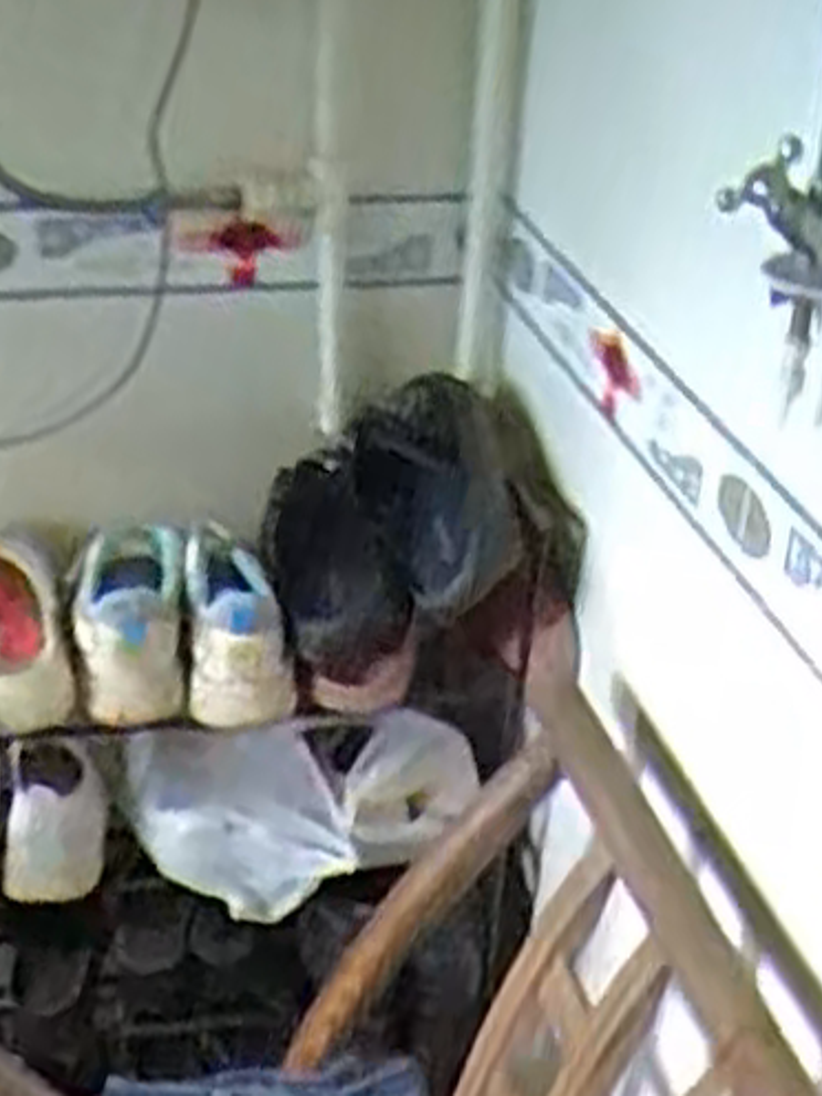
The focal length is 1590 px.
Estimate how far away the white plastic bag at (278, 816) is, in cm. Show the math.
Edges: (123, 811), (481, 782)
Real size across the view ~ 29.8 cm
Apparent size = sqrt((481 - 123)**2 + (811 - 782)**2) = 359 px
Distance from the camera = focal length * real size / apparent size = 1590 * 29.8 / 359 = 132.0 cm
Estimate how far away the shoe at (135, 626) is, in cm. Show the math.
Edges: (127, 526), (130, 727)
Real size across the view ~ 16.2 cm
Apparent size = sqrt((130 - 127)**2 + (727 - 526)**2) = 201 px
Distance from the camera = focal length * real size / apparent size = 1590 * 16.2 / 201 = 128.1 cm
